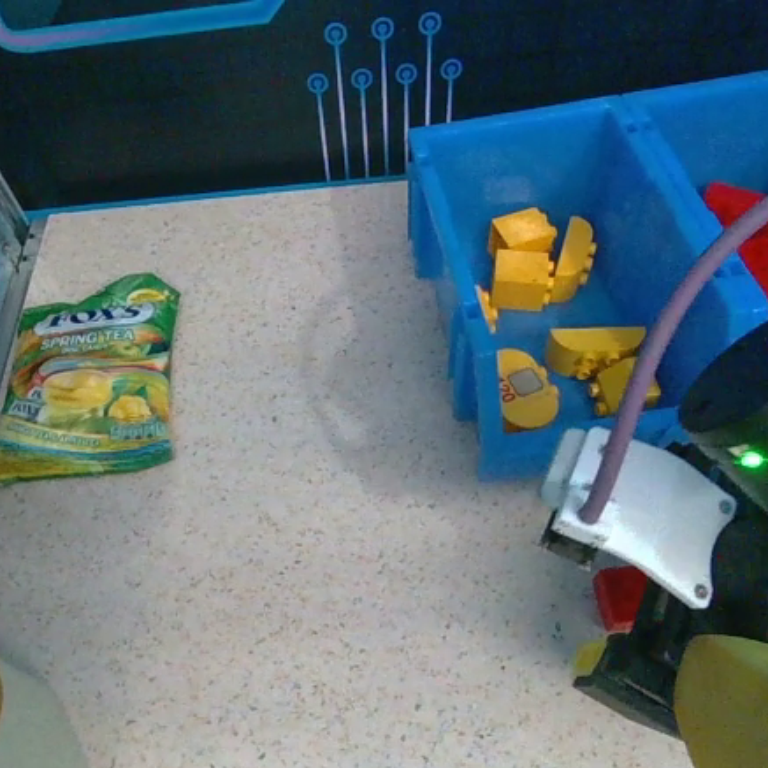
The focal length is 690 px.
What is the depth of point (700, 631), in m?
0.278
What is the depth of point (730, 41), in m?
0.544
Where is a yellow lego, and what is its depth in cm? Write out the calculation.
Pixel: (579, 352)
Opposite edges: (595, 327), (595, 373)
Span in the image = 373 - 327 = 46 px
Real span: about 3.1 cm
Distance = focal length * real span / span in the image = 690 * 3.1 / 46 = 46.5 cm
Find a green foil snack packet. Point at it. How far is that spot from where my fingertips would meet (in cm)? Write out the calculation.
Where the fingertips would meet: pixel (332, 672), depth: about 9.3 cm
Green foil snack packet: pixel (86, 405), depth: about 48.9 cm
Ahead = object depth - fingertip depth = 48.9 - 9.3 = 39.6 cm
Right of the fingertips: about -17.0 cm
Down from the fingertips: about -4.6 cm
Distance = sqrt(ahead^2 + right^2 + down^2) = sqrt(39.6^2 + (-17.0)^2 + (-4.6)^2) = 43.3 cm
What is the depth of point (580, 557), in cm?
29.2
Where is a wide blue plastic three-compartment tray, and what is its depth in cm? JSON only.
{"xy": [626, 162], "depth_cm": 45.7}
